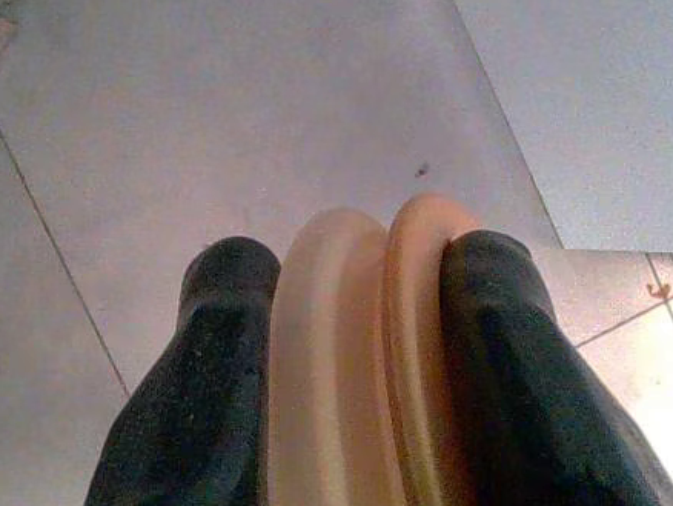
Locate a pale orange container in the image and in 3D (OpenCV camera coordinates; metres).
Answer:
(374, 389), at (0.005, 0.017, 0.078)

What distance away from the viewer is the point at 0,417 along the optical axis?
2.095 feet

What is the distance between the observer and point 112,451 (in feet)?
0.202

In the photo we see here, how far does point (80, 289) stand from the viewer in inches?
25.53

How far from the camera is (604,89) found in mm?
529

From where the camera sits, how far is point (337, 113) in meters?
0.669

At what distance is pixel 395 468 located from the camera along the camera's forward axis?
0.235 ft

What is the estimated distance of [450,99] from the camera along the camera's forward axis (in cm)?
67.6

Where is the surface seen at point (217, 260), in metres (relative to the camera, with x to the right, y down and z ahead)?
(-0.018, 0.001, 0.094)

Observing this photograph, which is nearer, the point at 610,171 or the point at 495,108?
the point at 610,171

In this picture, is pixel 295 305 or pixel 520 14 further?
pixel 520 14

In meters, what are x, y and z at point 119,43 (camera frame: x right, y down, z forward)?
(-0.229, -0.220, 0.646)

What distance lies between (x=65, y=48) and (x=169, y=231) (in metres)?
0.220

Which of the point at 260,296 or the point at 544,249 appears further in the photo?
the point at 544,249

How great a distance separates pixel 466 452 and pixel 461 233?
0.141 ft

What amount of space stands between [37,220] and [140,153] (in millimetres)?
129

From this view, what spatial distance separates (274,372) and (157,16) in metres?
0.655

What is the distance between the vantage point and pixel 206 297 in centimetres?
8.0
